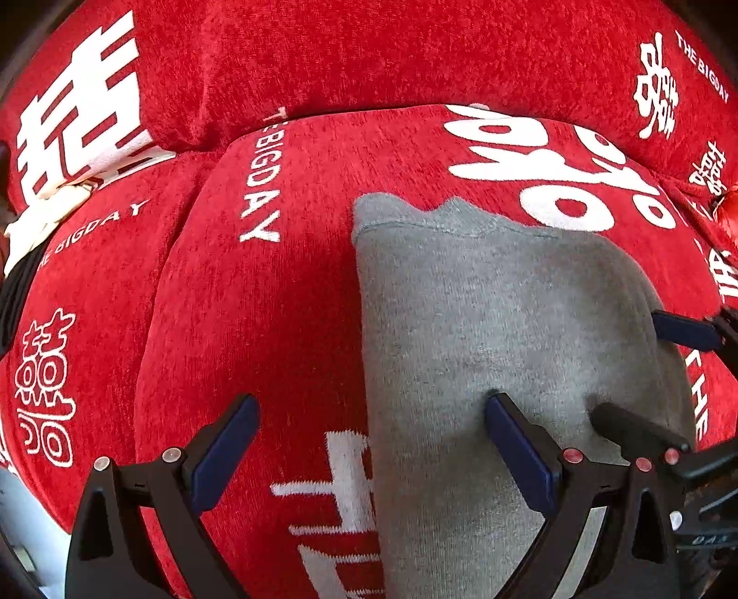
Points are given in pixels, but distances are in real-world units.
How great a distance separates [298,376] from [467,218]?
5.18 inches

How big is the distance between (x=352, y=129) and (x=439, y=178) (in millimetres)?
124

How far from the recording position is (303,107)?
10.89 inches

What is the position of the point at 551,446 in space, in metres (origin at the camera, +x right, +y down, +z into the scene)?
(0.059, 0.047, 0.069)

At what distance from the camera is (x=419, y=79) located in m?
0.245

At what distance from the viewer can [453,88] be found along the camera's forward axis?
0.836 ft

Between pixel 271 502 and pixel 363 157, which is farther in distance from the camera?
pixel 363 157

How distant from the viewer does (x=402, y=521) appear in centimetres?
8.5

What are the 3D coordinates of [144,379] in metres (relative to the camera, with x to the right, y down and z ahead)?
(-0.177, 0.059, 0.165)

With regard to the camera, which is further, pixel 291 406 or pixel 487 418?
pixel 291 406

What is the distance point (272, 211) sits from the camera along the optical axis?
21.0cm

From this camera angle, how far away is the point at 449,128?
0.872 ft

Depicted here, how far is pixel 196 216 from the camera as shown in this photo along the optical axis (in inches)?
9.36

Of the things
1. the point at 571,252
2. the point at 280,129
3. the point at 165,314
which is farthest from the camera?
the point at 280,129

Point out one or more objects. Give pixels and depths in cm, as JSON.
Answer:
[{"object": "red sofa cushion", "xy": [258, 322], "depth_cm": 16.3}]

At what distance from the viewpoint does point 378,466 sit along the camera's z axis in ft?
0.323

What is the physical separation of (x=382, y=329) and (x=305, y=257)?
8.8 cm
